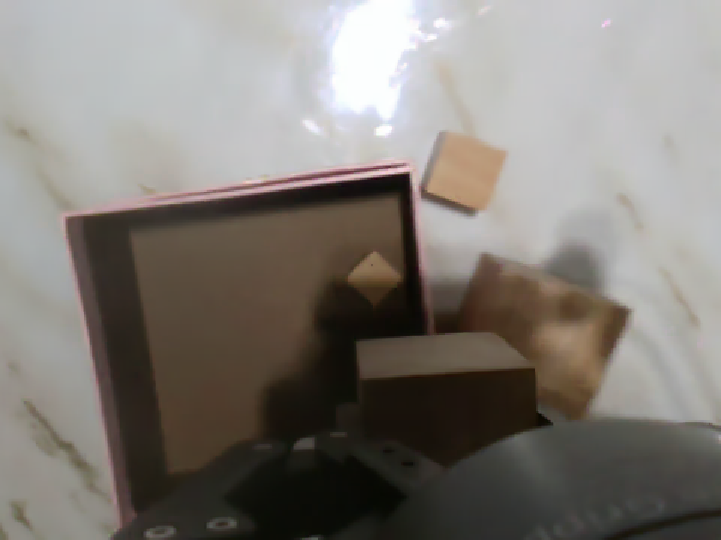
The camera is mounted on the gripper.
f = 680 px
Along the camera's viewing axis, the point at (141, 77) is 13.1 inches out.
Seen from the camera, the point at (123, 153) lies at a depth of 13.4 inches.
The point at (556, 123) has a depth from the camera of 13.4 inches.
